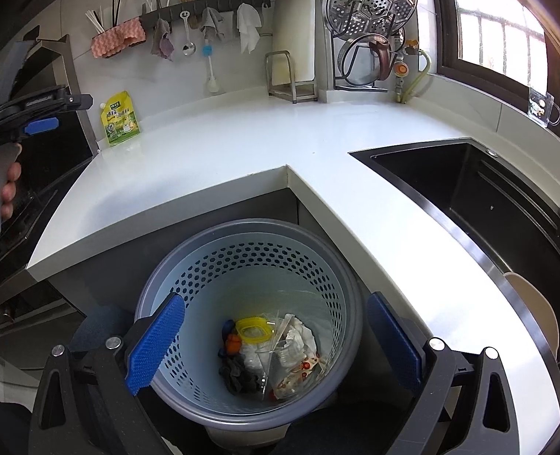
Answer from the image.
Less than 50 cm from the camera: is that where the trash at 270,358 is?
Yep
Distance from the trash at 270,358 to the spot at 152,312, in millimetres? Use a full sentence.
The segment joining the spot at 152,312 and the trash at 270,358 has a length of 235 mm.
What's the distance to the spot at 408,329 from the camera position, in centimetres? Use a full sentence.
The distance between the lens and the spot at 408,329 is 7.7 cm.
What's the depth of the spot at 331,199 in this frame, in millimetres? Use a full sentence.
The camera is separated from the spot at 331,199 by 230 mm.
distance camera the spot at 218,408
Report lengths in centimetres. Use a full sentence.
Seen from the camera, the spot at 218,408 lies at a depth of 17.5 cm.
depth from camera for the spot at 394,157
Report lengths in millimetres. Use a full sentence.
In this image, the depth of the spot at 394,157 is roughly 317 mm.
